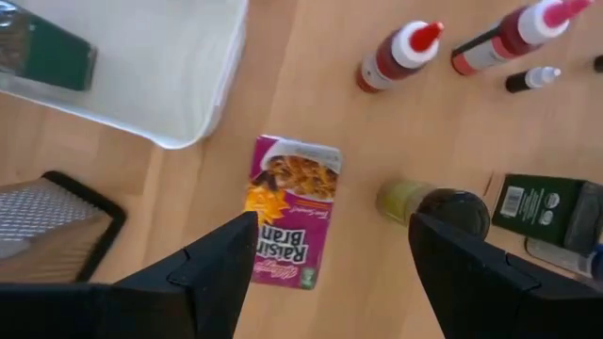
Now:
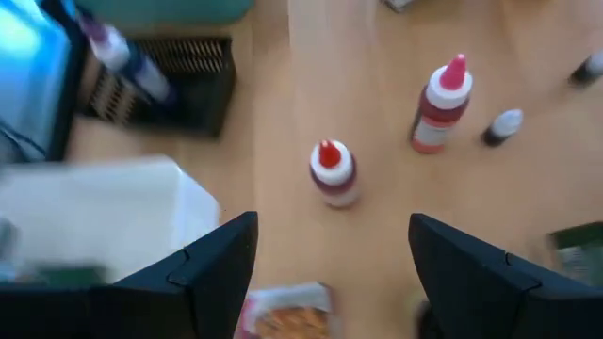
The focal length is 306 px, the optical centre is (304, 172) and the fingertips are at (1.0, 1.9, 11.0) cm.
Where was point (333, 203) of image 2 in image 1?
[370, 83]
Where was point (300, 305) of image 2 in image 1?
[315, 161]
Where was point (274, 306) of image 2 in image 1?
[290, 153]
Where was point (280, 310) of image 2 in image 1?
[295, 157]
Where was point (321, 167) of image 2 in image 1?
[410, 45]
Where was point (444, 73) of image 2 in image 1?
[554, 7]
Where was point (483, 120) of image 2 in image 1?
[520, 66]
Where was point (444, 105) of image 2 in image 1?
[527, 37]
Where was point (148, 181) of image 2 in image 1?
out of view
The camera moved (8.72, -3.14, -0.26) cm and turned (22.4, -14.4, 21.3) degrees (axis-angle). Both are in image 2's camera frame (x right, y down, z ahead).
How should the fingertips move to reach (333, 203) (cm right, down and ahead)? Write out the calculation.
In image 1: (370, 83)
Lens distortion: small
With the camera's turn undone = (370, 83) rotated by (-22.4, 14.4, -21.3) degrees = (433, 168)
Shift in x = 433 - 333 = 100 px
Pixels from centre = 433 - 304 = 129 px
Depth = (focal length * move right - pixels from centre * move ahead) / shift = (306 * 8.72 - 129 * (-0.26)) / 100 = (2668.32 - (-33.54)) / 100 = 2701.86 / 100 = 27.0 cm
Right of the camera = (x - centre x) * depth / focal length = (333 - 304) * 27.0 / 306 = 2.6 cm
Down from the camera = (y - centre y) * depth / focal length = (203 - 172) * 27.0 / 306 = 2.7 cm
From the fingertips = (right, down, depth) - fingertips = (2.6, 2.7, 27.0) - (1.0, 1.9, 11.0) = (1.6, 0.8, 16.0) cm
Is that point where the fingertips would close? no
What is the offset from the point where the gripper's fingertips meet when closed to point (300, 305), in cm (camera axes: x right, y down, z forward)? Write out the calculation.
In image 1: (315, 161)
Lens distortion: small
With the camera's turn undone = (315, 161) rotated by (-22.4, 14.4, -21.3) degrees = (415, 266)
Shift in x = 415 - 300 = 115 px
Pixels from centre = 415 - 304 = 111 px
Depth = (focal length * move right - pixels from centre * move ahead) / shift = (306 * 8.72 - 111 * (-0.26)) / 115 = (2668.32 - (-28.86)) / 115 = 2697.18 / 115 = 23.5 cm
Right of the camera = (x - centre x) * depth / focal length = (300 - 304) * 23.5 / 306 = -0.3 cm
Down from the camera = (y - centre y) * depth / focal length = (305 - 172) * 23.5 / 306 = 10.2 cm
From the fingertips = (right, down, depth) - fingertips = (-0.3, 10.2, 23.5) - (1.0, 1.9, 11.0) = (-1.3, 8.3, 12.5) cm
Is that point where the fingertips would close? no
